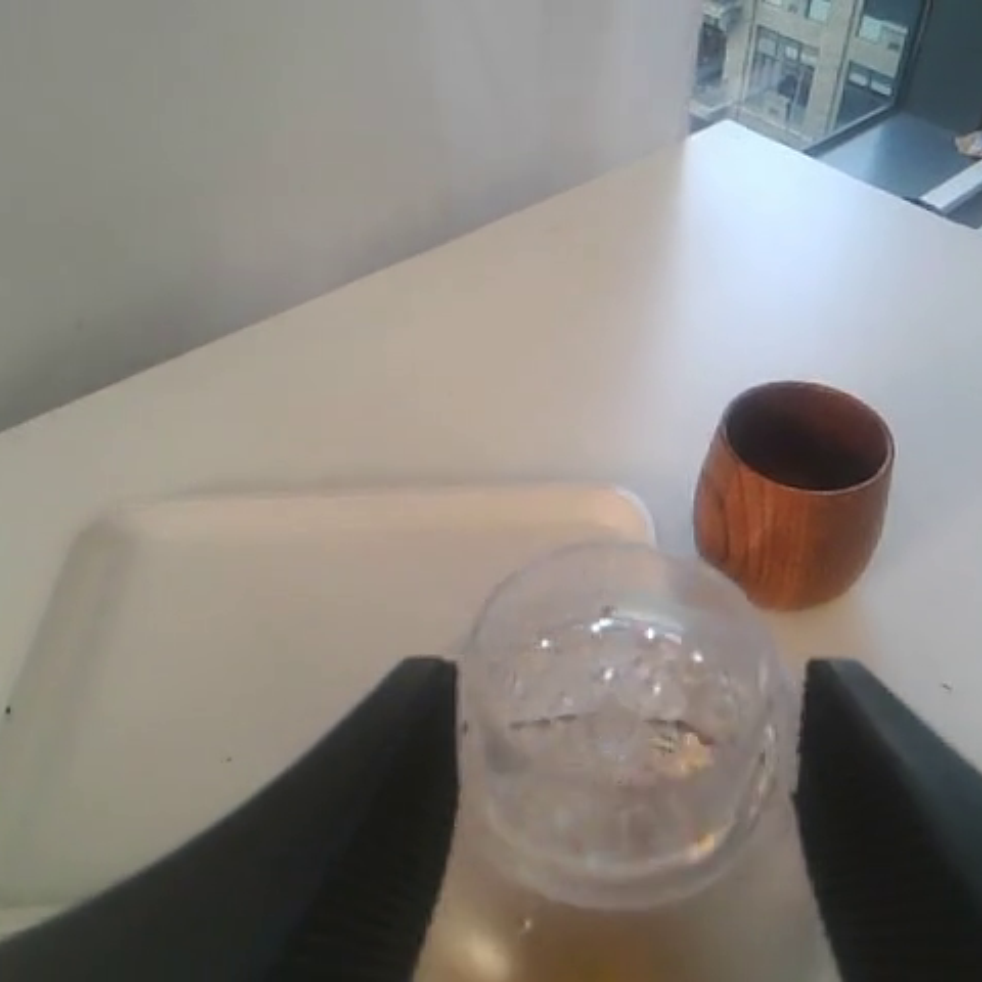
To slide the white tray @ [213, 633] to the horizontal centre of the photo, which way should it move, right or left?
Right
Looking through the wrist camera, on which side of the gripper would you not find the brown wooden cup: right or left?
Left
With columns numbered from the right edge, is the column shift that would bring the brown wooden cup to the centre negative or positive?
Positive
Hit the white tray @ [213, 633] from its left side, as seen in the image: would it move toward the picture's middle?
Yes
